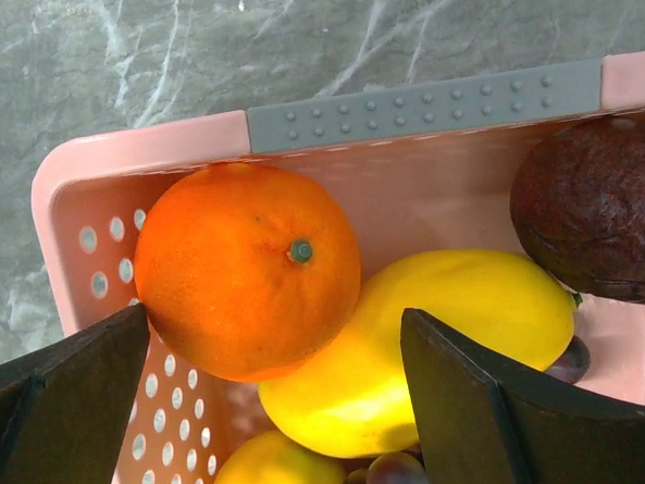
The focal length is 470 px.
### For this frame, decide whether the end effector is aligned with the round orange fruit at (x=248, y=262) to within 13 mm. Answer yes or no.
No.

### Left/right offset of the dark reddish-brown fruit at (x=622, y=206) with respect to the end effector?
Maybe 9.8 cm to the right.

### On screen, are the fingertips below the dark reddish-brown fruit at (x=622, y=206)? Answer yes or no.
Yes.

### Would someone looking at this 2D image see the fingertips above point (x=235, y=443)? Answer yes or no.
Yes.

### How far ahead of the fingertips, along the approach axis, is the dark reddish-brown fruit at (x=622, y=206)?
Around 1.5 cm forward.

